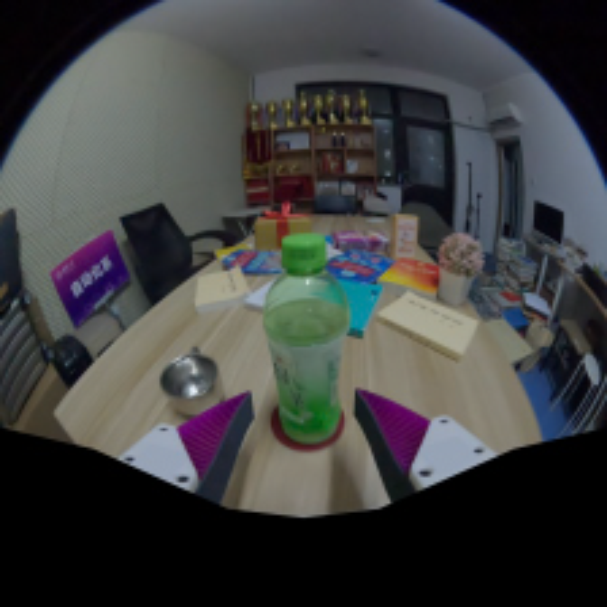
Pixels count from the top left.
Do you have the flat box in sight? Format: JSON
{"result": true}
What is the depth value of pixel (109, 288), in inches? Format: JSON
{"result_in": 51}
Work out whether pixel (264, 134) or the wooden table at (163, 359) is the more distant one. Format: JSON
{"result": "pixel (264, 134)"}
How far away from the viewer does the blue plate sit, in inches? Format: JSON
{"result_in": null}
